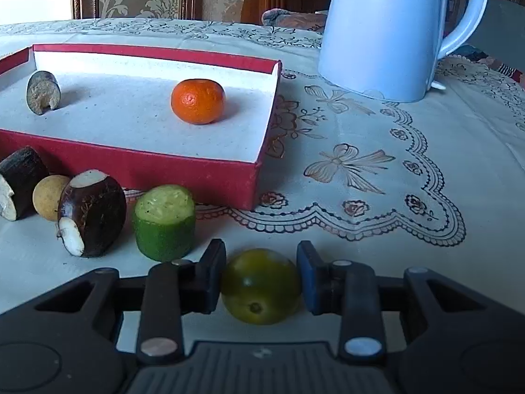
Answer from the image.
If the arm's fingers were set just wide enough for the pale blue kettle, would they be too wide for the tangerine at pixel (198,100)?
(a) no (b) yes
Answer:
b
If something is placed just right of the pale blue kettle in the picture, is it on the side of the pale blue kettle that faces the tangerine at pixel (198,100)?
(a) yes (b) no
Answer:
b
Going left to right through the image, is the pale blue kettle the first of the pale blue kettle and the cucumber chunk you would count?
(a) no (b) yes
Answer:
a
If a wiper moved leftward across the whole photo, which would it pass later, the round green fruit at pixel (260,285) or the cucumber chunk?
(a) the round green fruit (b) the cucumber chunk
Answer:
b
If depth is the z coordinate along the optical axis, pointing away from the lens, is the depth of the round green fruit at pixel (260,285) lower than that of the pale blue kettle?
(a) yes (b) no
Answer:
a
Starting a slow downward pan at the top of the picture, which would a viewer see before the other: the cucumber chunk or the pale blue kettle?
(a) the cucumber chunk (b) the pale blue kettle
Answer:
b
